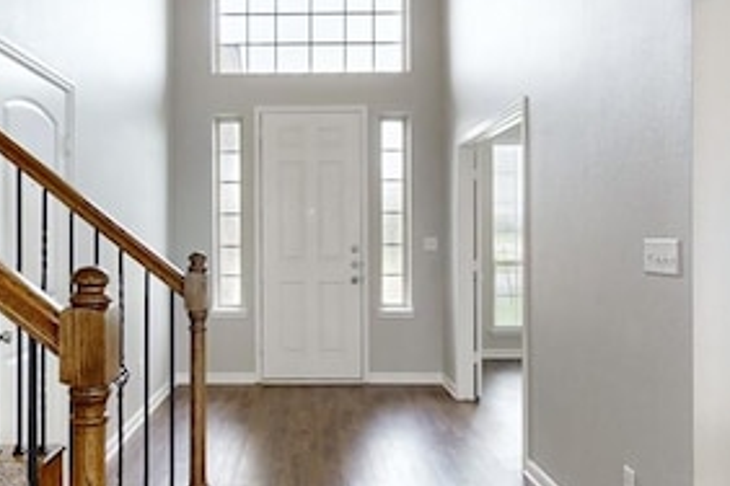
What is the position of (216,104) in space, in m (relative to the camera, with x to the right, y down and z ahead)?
(-1.22, -1.13, 7.15)

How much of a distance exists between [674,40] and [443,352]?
15.0ft

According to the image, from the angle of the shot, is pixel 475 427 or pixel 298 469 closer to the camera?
pixel 298 469

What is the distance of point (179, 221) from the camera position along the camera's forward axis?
23.3 ft

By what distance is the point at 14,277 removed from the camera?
1.41 m

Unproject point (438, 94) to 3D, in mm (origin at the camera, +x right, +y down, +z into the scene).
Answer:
(585, -1209, 7211)

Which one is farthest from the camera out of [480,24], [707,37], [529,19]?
[480,24]

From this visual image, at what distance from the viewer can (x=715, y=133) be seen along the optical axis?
2.71 metres

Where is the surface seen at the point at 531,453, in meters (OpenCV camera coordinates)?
(0.82, 1.04, 4.52)

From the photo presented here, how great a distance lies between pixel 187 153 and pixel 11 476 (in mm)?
4766

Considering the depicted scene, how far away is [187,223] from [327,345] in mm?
1498

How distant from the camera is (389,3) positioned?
7.37m

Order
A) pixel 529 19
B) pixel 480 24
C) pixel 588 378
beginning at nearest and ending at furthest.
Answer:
pixel 588 378
pixel 529 19
pixel 480 24

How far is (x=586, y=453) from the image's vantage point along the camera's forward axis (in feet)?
12.2

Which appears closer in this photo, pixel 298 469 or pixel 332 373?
pixel 298 469

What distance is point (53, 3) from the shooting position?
3.87 m

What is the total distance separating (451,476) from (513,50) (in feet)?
7.43

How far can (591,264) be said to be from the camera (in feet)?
12.0

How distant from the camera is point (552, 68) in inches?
163

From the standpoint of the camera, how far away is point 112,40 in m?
4.96

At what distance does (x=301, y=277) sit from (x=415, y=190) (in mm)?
1163

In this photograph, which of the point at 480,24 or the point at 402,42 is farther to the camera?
the point at 402,42

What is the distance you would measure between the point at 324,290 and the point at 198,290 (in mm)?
4579
